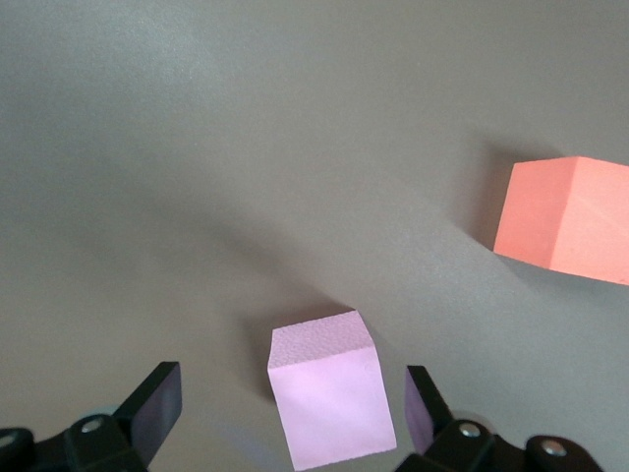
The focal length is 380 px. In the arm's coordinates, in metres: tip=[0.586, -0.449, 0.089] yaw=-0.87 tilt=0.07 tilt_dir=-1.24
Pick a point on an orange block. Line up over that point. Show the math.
Orange block: at (564, 221)
Where the gripper would land: (293, 316)
Offset right in the image ≈ 0.145 m
Offset up in the image ≈ 0.065 m
Image right, in the arm's axes = (cos(yaw), sin(yaw)) = (cos(-0.87), sin(-0.87)) = (0.645, -0.764)
Image up, in the arm's axes = (-sin(yaw), cos(yaw)) = (0.764, 0.645)
Move = offset right · image right + offset up · image up = 0.145 · (0.645, -0.764) + 0.065 · (0.764, 0.645) = (0.143, -0.069) m
New position = tip + move = (0.586, -0.449) + (0.143, -0.069) = (0.729, -0.518) m
Length of the move = √(0.143² + (-0.069)²) = 0.159 m
Lined up before moving (within 0.02 m)? 0.159 ≥ 0.02, so no
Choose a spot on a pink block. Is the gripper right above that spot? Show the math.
Pink block: at (324, 366)
Where the gripper would land: (293, 316)
Offset right in the image ≈ 0.017 m
Offset up in the image ≈ -0.009 m
Image right, in the arm's axes = (cos(yaw), sin(yaw)) = (cos(-0.87), sin(-0.87)) = (0.645, -0.764)
Image up, in the arm's axes = (-sin(yaw), cos(yaw)) = (0.764, 0.645)
Move = offset right · image right + offset up · image up = 0.017 · (0.645, -0.764) + (-0.009) · (0.764, 0.645) = (0.004, -0.019) m
New position = tip + move = (0.586, -0.449) + (0.004, -0.019) = (0.590, -0.468) m
Length of the move = √(0.004² + (-0.019)²) = 0.019 m
Lined up (within 0.02 m)? 0.019 < 0.02, so yes
